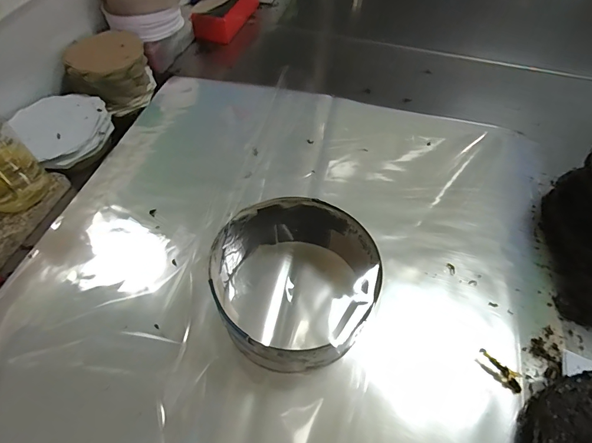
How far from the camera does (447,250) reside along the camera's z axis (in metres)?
0.537

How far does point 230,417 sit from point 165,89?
2.025 feet

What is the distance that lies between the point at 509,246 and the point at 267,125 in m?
0.436

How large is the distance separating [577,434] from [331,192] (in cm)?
40.5

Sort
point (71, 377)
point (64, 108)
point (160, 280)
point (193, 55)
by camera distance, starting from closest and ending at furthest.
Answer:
1. point (71, 377)
2. point (160, 280)
3. point (64, 108)
4. point (193, 55)

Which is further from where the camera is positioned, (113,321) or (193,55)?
(193,55)

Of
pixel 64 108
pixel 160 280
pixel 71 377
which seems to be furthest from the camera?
pixel 64 108

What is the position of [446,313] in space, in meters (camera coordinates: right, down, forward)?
(0.196, 0.121, 0.484)

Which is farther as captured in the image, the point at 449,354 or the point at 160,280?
the point at 160,280

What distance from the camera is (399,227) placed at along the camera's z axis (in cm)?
55.4

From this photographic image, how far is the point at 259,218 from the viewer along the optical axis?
47.3cm

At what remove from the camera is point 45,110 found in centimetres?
63.2

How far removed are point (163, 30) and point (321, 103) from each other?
1.213 feet

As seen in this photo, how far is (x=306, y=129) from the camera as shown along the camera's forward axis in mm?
665

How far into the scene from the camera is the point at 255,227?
0.483 metres

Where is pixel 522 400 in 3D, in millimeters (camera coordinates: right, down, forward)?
(260, 206, 425)

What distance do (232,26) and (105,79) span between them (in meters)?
0.377

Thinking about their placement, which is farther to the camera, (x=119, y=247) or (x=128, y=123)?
(x=128, y=123)

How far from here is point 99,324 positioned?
0.462m

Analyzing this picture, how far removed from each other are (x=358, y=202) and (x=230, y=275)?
22.4 centimetres

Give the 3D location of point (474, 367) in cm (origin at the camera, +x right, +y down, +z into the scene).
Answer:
(21.5, 17.6, 44.5)

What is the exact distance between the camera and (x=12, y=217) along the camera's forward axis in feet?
1.794

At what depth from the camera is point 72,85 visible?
0.674m
